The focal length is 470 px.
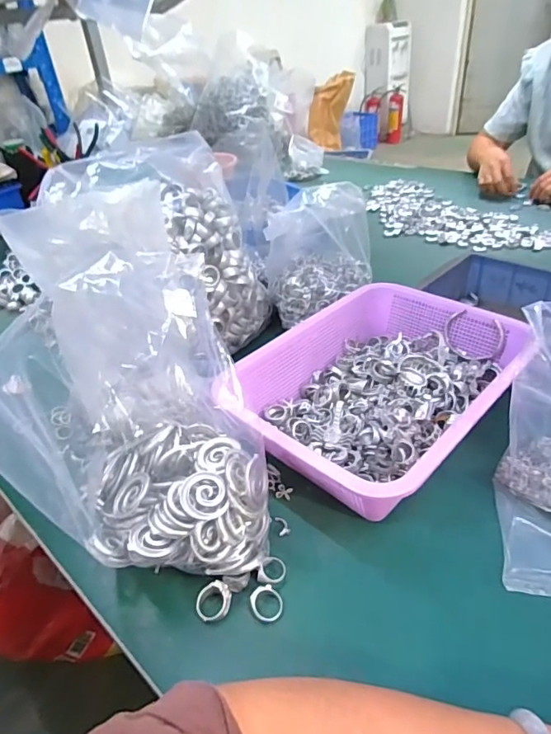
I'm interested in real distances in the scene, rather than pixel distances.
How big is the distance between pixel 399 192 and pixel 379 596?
940mm

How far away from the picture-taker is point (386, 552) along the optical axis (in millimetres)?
391

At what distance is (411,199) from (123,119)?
80.6 cm

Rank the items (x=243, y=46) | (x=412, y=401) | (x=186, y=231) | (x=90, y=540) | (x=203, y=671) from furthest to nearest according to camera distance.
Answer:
(x=243, y=46) > (x=186, y=231) > (x=412, y=401) > (x=90, y=540) > (x=203, y=671)

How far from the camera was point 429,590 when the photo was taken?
1.187 feet

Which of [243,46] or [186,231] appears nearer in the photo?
[186,231]

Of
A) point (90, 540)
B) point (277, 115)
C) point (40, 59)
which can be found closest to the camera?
point (90, 540)

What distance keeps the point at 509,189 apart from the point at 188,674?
3.351 ft

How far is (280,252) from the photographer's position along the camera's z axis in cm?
63.0

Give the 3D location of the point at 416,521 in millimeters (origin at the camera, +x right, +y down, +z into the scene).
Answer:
(122, 134, 409)

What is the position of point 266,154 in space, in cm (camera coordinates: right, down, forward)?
(-2.7, -59.6, 132.4)

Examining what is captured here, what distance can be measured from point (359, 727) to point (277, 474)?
22.9cm

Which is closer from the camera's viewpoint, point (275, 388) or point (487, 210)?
point (275, 388)

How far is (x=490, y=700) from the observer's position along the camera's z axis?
310mm

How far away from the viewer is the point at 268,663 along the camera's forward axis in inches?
13.12

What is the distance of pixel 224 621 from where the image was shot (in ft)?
1.174

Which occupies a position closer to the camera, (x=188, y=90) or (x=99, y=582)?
(x=99, y=582)

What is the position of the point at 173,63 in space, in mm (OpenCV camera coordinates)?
(-288, -858, 1334)

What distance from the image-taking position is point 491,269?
0.668 m

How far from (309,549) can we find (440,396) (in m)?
0.206

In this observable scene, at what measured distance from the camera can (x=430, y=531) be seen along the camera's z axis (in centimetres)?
40.0

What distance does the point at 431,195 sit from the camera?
1057 mm

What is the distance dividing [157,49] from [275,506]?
1360mm
